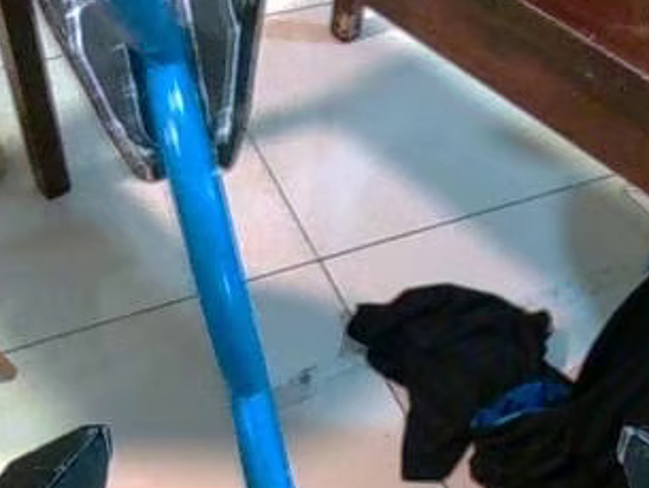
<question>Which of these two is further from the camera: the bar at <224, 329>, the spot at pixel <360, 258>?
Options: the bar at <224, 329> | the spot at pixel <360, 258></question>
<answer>the spot at pixel <360, 258></answer>
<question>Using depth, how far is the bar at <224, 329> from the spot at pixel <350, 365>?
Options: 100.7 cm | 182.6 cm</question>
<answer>100.7 cm</answer>
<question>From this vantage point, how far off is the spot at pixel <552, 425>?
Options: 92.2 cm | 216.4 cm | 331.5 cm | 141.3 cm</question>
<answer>92.2 cm</answer>
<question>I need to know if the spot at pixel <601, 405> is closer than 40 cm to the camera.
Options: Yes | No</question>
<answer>No</answer>
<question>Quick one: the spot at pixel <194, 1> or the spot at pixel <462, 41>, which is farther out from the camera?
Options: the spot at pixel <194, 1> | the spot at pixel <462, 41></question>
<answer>the spot at pixel <462, 41></answer>
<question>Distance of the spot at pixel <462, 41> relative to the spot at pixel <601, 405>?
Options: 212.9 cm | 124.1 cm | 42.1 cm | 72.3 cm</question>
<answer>42.1 cm</answer>
